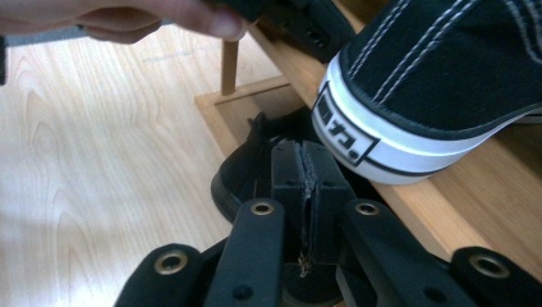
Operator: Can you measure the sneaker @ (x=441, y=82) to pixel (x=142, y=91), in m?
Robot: 0.368 metres.
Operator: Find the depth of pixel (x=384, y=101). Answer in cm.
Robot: 10.7 centimetres.
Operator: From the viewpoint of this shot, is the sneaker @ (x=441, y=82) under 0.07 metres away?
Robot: No.
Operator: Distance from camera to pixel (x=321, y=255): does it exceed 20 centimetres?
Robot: No.
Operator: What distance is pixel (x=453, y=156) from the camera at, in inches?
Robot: 4.4 inches.
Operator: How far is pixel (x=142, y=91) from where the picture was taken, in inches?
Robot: 14.8 inches.
